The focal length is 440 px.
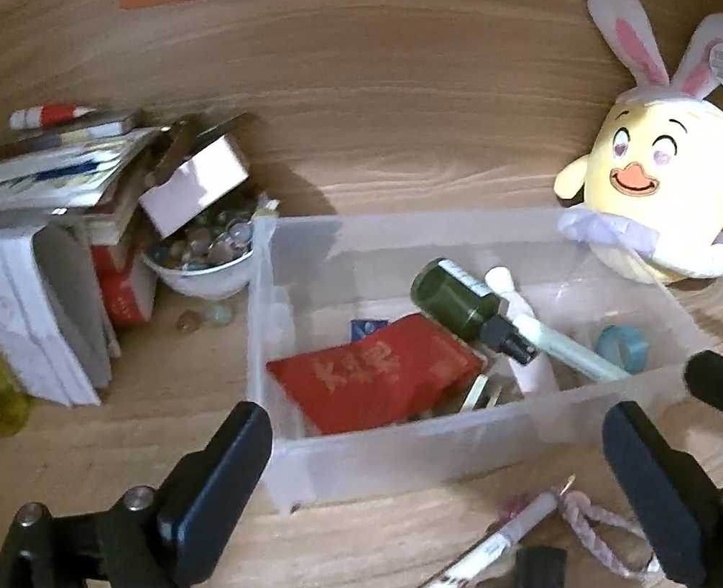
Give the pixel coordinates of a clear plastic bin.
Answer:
(438,454)

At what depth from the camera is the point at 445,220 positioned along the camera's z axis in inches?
11.64

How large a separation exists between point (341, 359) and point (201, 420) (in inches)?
4.13

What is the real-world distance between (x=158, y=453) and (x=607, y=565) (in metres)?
0.264

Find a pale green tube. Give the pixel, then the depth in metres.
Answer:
[571,350], 0.261 metres

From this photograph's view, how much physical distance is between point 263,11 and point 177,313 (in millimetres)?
232

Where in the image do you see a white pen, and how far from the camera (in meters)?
(460, 569), 0.180 meters

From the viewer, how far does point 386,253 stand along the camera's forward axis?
12.12 inches

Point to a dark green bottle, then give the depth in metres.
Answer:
(463, 303), 0.279 metres

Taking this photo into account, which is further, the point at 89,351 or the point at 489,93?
the point at 489,93

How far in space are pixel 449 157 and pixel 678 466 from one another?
1.159ft

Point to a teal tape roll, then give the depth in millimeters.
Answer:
[625, 346], 258 millimeters

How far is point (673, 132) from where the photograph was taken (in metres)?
0.270

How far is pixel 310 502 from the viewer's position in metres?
0.218

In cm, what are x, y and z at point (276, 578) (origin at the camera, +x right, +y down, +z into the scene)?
(-4.9, 14.3, 18.9)

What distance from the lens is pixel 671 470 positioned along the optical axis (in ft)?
0.220

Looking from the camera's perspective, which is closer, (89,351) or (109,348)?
(89,351)

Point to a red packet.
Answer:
[374,382]

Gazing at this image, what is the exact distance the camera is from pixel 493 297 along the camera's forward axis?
0.278 meters

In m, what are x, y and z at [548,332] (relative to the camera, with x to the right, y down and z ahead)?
(0.122, 0.026, 0.272)

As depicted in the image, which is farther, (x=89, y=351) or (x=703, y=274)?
(x=703, y=274)

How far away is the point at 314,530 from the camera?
21.0 centimetres

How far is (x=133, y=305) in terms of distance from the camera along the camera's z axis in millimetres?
282
